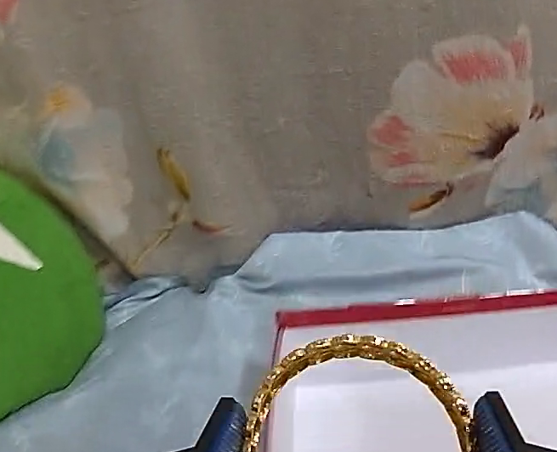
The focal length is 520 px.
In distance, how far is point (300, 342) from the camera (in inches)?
18.06

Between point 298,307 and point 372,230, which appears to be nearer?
point 298,307

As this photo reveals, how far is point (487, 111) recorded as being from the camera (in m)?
0.51

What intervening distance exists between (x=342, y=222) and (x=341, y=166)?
0.249ft

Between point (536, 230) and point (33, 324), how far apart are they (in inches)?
22.66

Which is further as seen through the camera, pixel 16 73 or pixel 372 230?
pixel 372 230

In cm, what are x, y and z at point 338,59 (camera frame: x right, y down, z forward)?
(5.6, -16.4, 49.4)

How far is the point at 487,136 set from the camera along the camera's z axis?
20.70 inches

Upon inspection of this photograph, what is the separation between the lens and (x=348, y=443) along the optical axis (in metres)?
0.42

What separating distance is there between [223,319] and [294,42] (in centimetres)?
29.7

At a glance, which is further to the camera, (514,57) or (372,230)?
(372,230)

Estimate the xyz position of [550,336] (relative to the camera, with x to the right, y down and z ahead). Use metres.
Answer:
(0.263, 0.106, 0.452)

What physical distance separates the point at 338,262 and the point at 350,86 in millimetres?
198

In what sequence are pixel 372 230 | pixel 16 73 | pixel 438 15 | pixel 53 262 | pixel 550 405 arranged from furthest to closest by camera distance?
pixel 372 230
pixel 53 262
pixel 16 73
pixel 438 15
pixel 550 405

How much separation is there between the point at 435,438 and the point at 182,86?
1.360 ft

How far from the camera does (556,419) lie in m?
0.40

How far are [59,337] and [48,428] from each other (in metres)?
0.11

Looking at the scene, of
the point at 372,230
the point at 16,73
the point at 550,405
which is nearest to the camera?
the point at 550,405

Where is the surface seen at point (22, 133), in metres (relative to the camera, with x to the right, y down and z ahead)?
(-0.302, -0.111, 0.557)

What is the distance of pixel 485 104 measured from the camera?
1.655 feet

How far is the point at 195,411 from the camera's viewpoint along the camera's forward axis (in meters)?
0.47

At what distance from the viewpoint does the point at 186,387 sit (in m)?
0.49

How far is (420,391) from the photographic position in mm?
462
